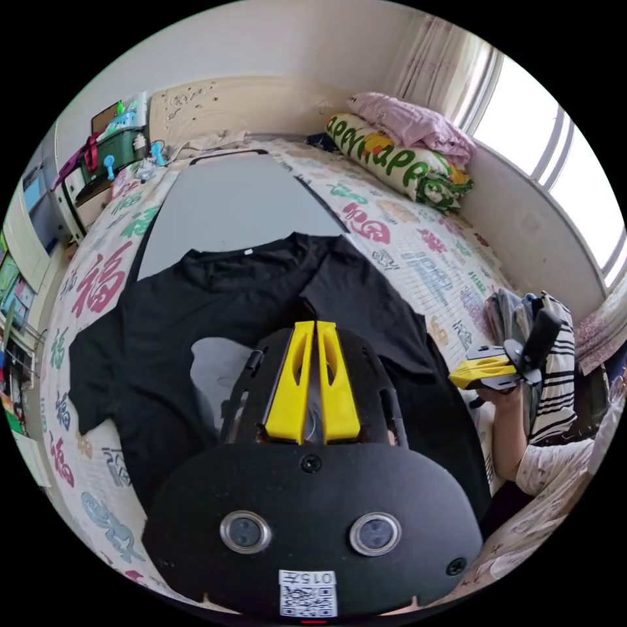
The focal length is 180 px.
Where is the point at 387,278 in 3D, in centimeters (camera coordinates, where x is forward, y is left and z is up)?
(40.4, -16.5, 9.5)

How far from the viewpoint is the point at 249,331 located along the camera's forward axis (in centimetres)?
26.7

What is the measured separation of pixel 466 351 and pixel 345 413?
45.9cm

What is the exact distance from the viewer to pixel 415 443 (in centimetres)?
22.5

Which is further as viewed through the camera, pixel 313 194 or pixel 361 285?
pixel 313 194

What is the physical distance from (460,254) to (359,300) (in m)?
0.70

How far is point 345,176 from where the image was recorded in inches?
31.60

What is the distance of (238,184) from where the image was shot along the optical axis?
1.716ft

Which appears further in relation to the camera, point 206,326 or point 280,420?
point 206,326

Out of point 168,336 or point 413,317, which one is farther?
point 413,317

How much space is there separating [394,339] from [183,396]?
1.114ft

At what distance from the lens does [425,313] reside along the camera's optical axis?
0.38 metres

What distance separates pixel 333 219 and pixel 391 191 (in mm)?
710

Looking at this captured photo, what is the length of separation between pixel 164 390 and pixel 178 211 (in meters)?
0.52

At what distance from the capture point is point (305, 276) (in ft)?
1.10

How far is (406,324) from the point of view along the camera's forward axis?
31.7 centimetres

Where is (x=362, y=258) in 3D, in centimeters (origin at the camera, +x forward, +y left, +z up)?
(37.7, -9.8, 13.0)

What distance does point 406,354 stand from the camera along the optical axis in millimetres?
291

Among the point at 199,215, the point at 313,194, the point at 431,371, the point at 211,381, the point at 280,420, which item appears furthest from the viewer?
the point at 313,194

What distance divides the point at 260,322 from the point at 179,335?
0.443 ft

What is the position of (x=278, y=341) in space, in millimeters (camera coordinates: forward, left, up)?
(102, 22, -13)

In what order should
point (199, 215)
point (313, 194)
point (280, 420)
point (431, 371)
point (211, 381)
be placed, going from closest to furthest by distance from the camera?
point (280, 420), point (211, 381), point (431, 371), point (199, 215), point (313, 194)

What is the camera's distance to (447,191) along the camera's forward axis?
0.82m
